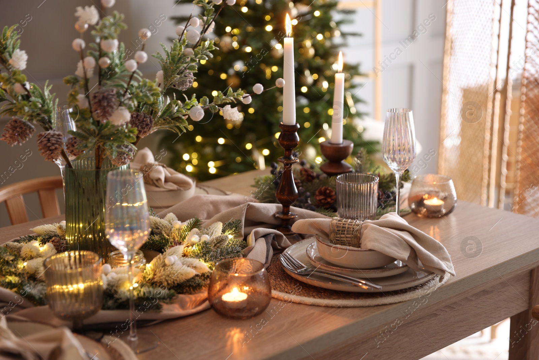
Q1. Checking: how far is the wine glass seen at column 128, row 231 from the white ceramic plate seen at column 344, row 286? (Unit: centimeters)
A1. Straight line: 39.7 cm.

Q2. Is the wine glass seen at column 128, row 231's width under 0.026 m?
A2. No.

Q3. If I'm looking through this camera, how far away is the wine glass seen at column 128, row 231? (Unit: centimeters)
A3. 112.2 cm from the camera.

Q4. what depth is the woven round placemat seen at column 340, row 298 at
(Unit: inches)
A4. 50.2 in from the camera.

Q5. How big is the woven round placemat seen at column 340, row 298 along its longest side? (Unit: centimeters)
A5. 30.1 cm end to end.

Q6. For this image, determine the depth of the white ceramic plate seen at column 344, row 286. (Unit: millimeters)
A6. 1279 mm or so.

